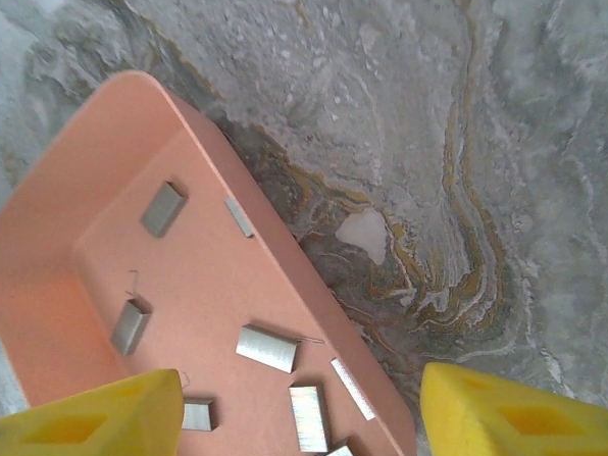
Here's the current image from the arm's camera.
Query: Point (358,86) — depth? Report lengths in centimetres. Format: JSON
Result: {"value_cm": 15.6}
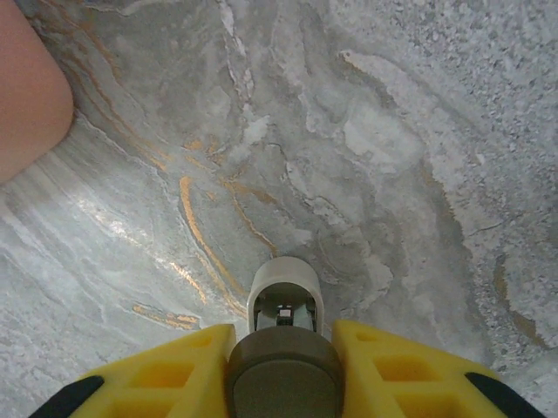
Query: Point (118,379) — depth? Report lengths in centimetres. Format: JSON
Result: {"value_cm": 6.3}
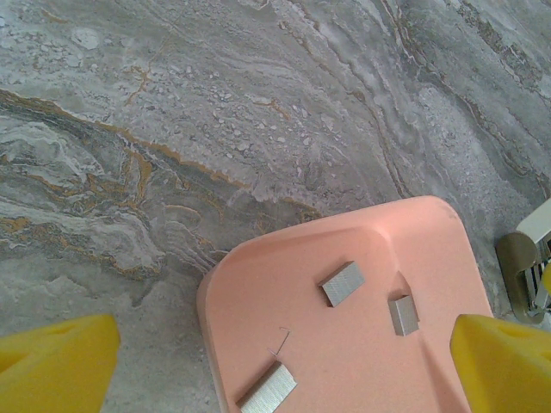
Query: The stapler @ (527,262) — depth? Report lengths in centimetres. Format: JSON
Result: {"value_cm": 22.5}
